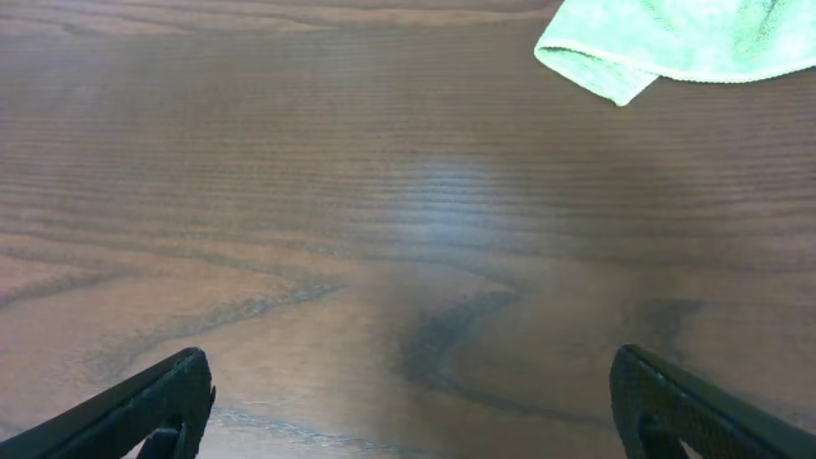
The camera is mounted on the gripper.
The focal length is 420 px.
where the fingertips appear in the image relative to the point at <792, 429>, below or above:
Above.
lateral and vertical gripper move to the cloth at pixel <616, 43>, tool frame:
12.3 cm right and 6.9 cm up.
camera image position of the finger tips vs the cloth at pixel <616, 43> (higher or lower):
Lower.
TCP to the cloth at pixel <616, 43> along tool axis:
19.3 cm.
